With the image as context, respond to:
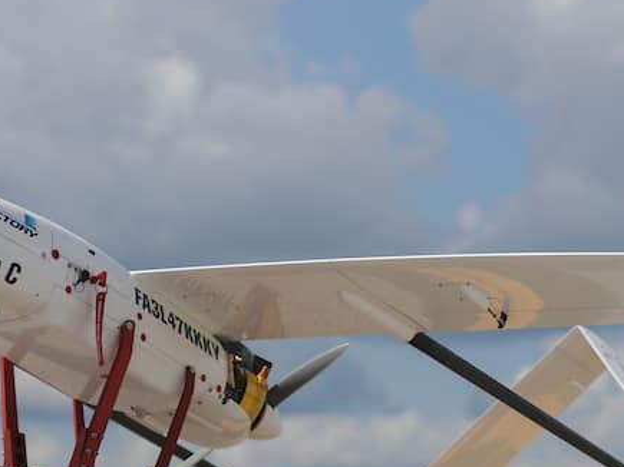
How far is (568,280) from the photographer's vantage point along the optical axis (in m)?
15.1

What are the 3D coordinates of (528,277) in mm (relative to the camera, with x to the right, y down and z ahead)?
(1862, 377, 15112)

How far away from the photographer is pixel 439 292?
1551 centimetres

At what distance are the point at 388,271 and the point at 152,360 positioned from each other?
7.18 feet

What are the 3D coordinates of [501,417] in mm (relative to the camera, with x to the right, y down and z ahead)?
(1923, 1875, 17861)

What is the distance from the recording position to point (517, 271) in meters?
15.0

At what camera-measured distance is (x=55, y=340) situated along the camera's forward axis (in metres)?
13.9

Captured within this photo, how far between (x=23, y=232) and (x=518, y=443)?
6.70 meters

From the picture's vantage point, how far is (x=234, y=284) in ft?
50.6

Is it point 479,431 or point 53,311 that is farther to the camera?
point 479,431

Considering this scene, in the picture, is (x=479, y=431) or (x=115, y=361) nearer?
(x=115, y=361)

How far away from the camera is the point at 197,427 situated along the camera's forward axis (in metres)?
16.0

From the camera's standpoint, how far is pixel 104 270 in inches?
560

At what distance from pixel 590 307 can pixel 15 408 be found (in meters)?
5.12

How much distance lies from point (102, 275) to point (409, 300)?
3019mm

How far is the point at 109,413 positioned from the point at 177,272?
166cm

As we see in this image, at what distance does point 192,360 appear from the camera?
50.1 ft

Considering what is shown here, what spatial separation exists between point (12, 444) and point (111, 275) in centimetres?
165

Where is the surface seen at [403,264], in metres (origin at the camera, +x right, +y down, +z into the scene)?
(0.78, 0.26, 14.99)

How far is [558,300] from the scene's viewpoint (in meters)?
15.5
